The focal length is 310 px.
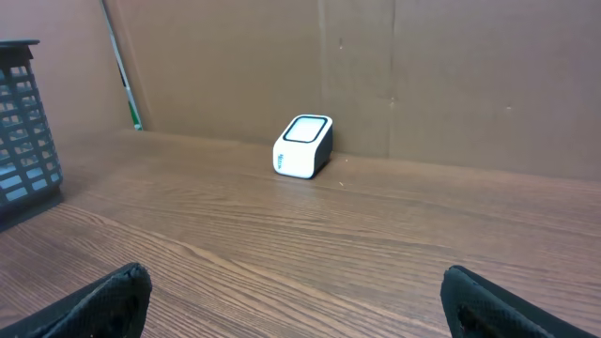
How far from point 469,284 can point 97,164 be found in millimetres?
845

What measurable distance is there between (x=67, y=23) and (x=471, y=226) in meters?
1.13

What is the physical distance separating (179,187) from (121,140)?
0.46 metres

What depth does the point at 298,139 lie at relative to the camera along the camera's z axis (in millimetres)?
583

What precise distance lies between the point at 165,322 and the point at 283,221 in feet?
0.66

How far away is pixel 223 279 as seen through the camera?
357 mm

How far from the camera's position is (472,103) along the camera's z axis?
0.53 m

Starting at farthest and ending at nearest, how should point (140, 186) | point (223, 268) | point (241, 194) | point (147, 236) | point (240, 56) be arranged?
point (240, 56) → point (140, 186) → point (241, 194) → point (147, 236) → point (223, 268)

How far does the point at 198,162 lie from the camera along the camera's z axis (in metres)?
0.69

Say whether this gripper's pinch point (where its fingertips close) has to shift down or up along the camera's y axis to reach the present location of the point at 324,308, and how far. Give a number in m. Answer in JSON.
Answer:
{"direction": "down", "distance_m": 0.108}

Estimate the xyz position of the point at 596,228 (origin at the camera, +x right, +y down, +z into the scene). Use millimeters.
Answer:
(379, 77, 383)

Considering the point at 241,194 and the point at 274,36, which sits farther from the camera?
the point at 274,36

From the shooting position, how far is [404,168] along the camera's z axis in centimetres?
58.3

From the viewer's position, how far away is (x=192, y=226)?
0.46 meters

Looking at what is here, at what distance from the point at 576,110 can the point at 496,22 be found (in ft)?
0.60

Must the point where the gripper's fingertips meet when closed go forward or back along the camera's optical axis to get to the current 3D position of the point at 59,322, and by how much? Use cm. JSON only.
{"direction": "back", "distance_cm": 3.4}

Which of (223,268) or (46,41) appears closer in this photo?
(223,268)

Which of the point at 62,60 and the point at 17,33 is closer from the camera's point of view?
the point at 17,33

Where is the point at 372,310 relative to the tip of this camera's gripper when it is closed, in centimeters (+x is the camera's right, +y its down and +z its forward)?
(7.4, 10.7, 20.7)

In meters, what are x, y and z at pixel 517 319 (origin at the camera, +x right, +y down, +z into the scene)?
(0.046, 0.032, 0.063)

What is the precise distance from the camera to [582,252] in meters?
0.35

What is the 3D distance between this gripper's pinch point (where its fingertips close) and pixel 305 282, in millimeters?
265

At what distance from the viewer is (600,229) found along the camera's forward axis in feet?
1.25

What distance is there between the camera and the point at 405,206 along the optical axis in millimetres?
465

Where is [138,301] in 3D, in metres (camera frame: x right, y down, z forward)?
(-0.047, 0.039, 0.089)

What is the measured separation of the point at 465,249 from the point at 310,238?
0.630 feet

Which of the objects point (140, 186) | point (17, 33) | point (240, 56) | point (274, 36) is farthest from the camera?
point (17, 33)
